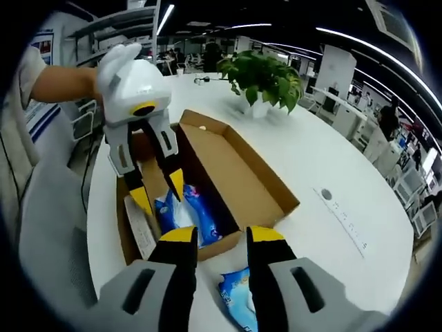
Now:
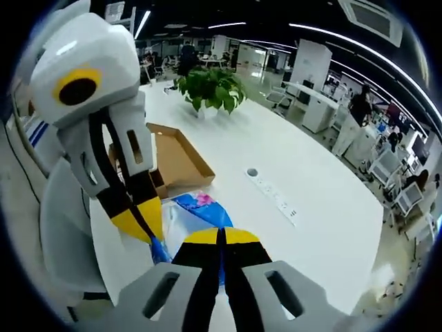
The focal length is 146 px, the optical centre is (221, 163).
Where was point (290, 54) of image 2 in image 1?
[314, 60]
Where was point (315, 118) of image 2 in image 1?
[344, 128]
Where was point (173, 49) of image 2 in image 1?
[196, 47]
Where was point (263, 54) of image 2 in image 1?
[286, 59]
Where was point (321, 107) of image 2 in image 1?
[350, 117]
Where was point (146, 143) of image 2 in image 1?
moved
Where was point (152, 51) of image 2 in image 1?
[175, 48]
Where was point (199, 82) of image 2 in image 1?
[255, 68]
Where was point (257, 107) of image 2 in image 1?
[302, 110]
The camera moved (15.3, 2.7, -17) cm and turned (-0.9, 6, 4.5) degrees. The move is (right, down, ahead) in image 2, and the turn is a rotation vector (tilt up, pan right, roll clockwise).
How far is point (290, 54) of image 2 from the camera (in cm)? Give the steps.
In image 1: (314, 60)
Lens distortion: too large to triangulate
Depth: about 395.2 cm
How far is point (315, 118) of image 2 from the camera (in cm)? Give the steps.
In image 1: (344, 128)
Lens distortion: too large to triangulate
Depth: about 241.7 cm
